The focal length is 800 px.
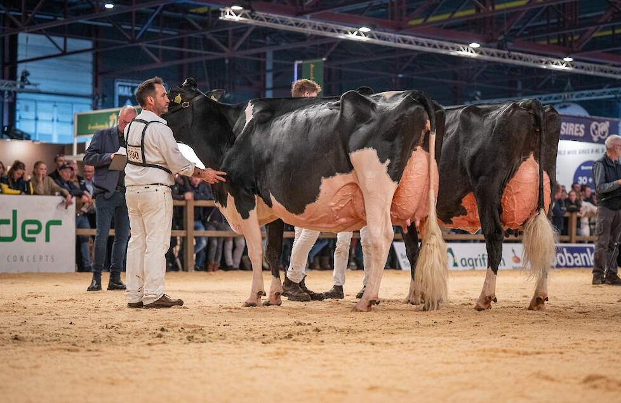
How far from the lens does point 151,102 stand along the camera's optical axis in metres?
8.05

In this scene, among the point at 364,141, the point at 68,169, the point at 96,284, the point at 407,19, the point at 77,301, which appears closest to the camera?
the point at 364,141

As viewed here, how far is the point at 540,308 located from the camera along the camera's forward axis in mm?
7934

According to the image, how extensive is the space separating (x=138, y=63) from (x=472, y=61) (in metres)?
15.1

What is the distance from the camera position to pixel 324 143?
7.60 metres

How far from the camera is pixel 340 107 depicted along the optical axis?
759cm

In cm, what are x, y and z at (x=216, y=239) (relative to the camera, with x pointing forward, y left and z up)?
(1538, 181, -74)

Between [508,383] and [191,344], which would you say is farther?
[191,344]

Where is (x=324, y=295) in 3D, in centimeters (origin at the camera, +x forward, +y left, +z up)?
(920, -17, -109)

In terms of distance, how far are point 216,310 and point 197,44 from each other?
29526 mm

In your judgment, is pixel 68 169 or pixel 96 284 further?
pixel 68 169

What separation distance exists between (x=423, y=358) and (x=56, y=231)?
10.5 metres

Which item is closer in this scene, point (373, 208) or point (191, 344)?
point (191, 344)

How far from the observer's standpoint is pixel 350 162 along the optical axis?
7453mm

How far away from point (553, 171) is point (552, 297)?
2022mm

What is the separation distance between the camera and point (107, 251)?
14.3 m

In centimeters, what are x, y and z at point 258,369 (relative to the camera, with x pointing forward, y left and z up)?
(436, 29, -92)

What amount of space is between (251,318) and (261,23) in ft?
53.8

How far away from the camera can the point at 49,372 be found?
4309 mm

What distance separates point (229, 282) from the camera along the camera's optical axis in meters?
12.2

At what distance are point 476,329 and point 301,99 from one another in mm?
3312

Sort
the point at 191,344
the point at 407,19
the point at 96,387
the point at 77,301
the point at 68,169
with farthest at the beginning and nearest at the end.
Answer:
the point at 407,19
the point at 68,169
the point at 77,301
the point at 191,344
the point at 96,387

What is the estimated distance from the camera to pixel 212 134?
28.7 ft
